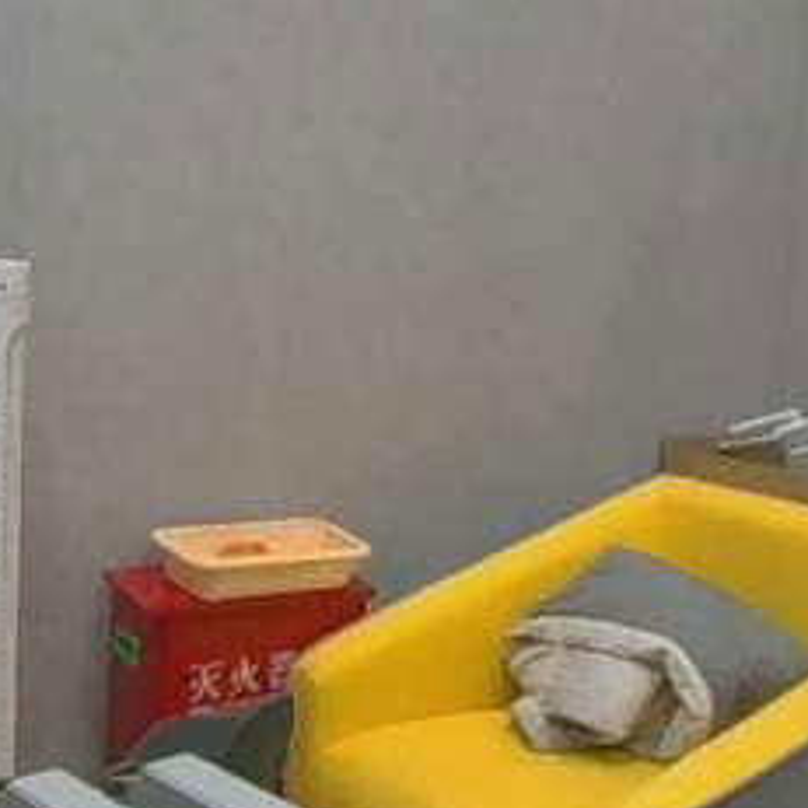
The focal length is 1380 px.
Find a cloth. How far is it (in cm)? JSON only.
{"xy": [645, 662], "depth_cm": 188.9}
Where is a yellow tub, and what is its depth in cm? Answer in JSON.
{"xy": [404, 750], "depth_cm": 192.1}
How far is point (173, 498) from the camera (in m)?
2.133
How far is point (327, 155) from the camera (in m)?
2.222
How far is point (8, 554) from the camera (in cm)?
161.7
